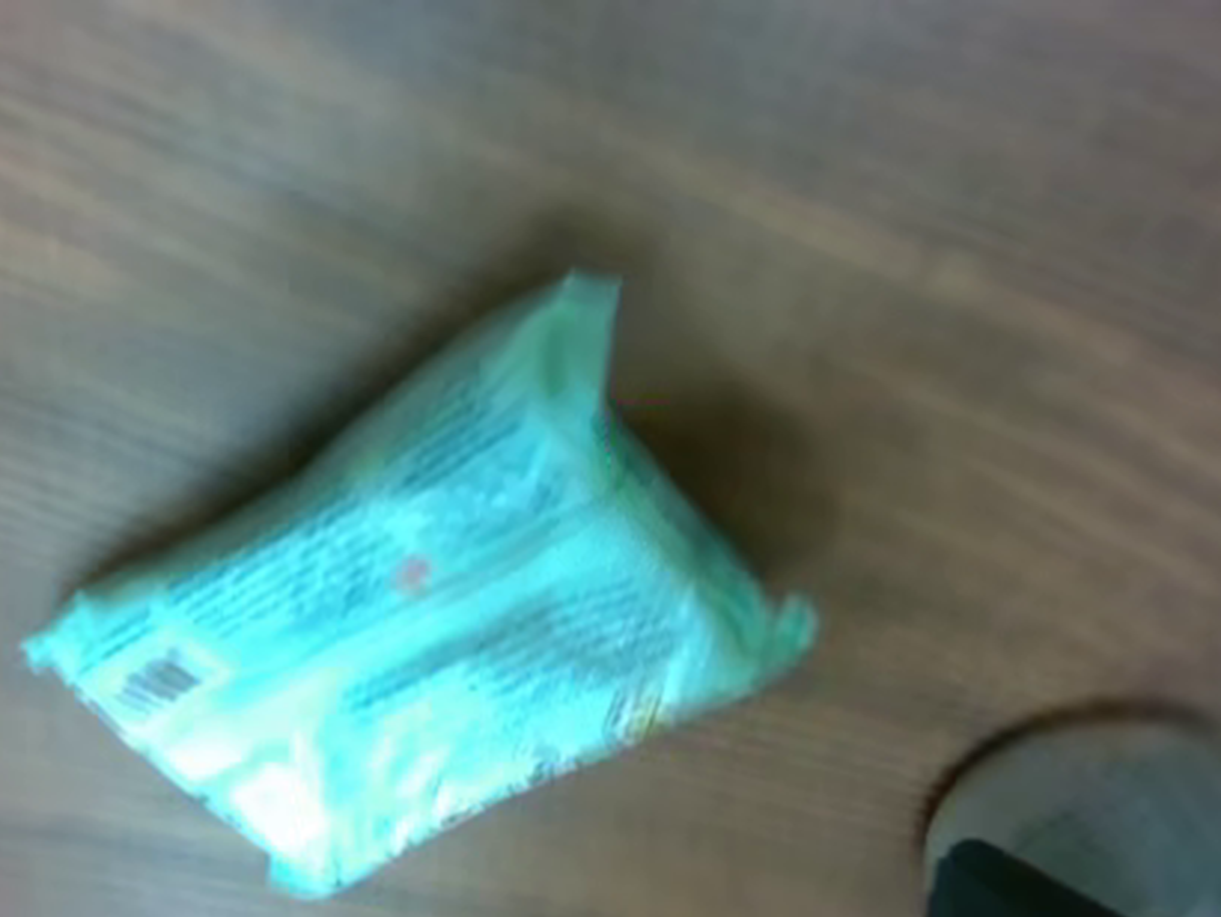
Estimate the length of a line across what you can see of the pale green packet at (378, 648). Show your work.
Actual size ≈ 10.1 cm
Endpoints: (167, 775), (666, 477)
Size in the image = √((666 - 167)² + (775 - 477)²) = 581 px
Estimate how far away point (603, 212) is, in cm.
14.8
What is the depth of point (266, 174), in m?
0.148
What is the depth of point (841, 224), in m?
0.147
